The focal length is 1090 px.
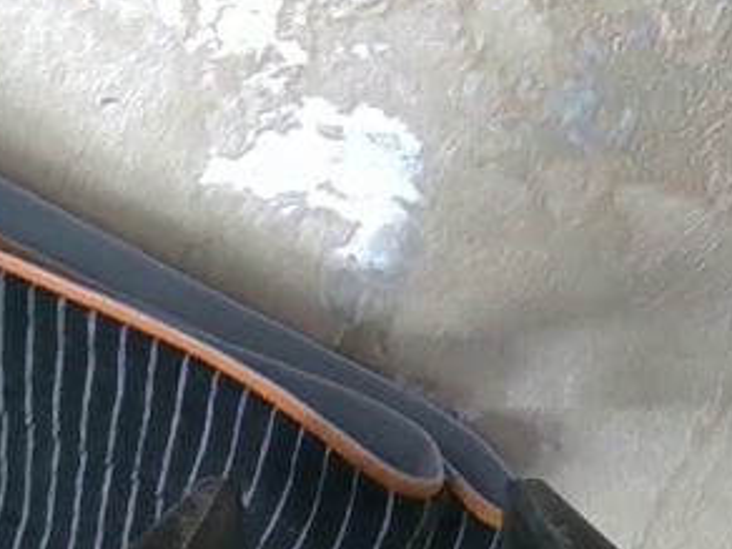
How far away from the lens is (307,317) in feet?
0.561

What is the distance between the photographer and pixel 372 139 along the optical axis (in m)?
0.156

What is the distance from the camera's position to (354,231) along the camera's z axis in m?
0.163

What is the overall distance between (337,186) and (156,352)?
37mm

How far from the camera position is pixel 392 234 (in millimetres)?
161

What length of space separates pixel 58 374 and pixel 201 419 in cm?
2.4

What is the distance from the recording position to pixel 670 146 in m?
0.144

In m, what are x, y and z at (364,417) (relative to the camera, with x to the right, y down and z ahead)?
(0.000, 0.022, 0.164)

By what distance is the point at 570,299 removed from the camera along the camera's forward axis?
157 millimetres

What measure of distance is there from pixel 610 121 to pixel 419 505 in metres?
0.063

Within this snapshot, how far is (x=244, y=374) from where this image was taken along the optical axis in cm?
16.2

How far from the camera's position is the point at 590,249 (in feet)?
0.501

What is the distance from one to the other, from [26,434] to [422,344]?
0.069 meters

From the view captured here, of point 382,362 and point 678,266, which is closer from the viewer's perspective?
point 678,266

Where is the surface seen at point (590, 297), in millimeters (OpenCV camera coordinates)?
(32, 3, 155)

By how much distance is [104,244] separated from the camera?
0.560 feet

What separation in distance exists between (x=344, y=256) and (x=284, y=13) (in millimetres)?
36

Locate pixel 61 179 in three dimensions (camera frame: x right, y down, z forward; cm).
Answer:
(-4.8, -1.5, 17.5)

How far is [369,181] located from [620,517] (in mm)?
65
